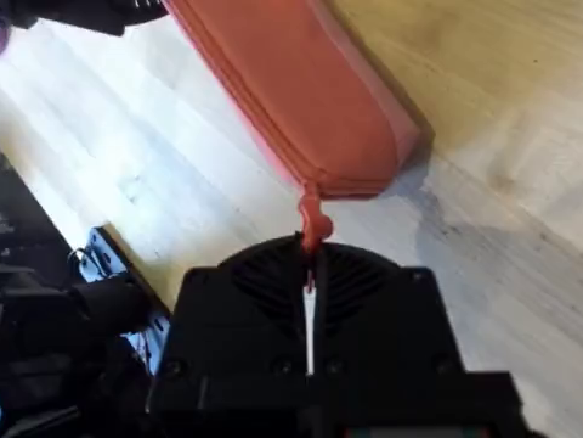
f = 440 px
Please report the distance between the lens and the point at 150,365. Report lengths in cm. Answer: Estimated at 48.9 centimeters.
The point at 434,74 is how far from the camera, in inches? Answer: 11.2 inches or so.
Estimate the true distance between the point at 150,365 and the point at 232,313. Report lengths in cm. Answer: About 40.2 centimeters, straight-line.
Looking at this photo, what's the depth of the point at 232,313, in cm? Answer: I'd estimate 13.4 centimeters.
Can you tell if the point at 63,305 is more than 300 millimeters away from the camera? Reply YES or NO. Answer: YES
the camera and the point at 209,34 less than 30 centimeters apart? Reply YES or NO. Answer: YES
